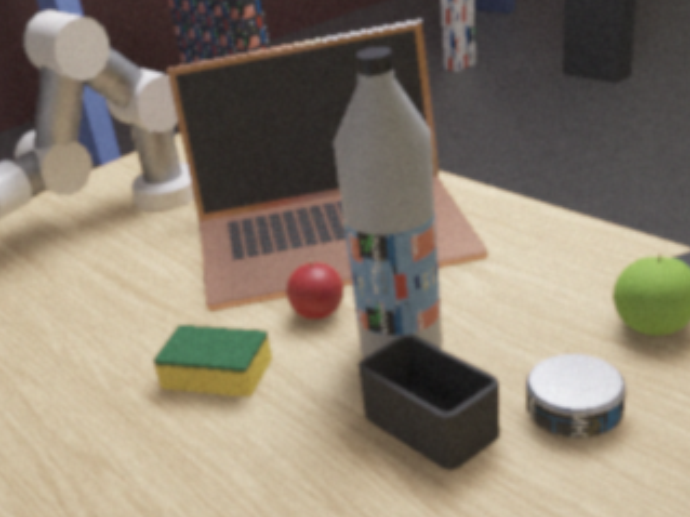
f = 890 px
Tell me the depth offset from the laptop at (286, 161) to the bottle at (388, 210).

Around -0.4 metres

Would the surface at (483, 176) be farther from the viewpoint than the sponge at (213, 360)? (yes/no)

Yes

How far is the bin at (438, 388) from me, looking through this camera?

Around 0.9 metres

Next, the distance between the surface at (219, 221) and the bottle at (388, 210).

Around 0.5 metres

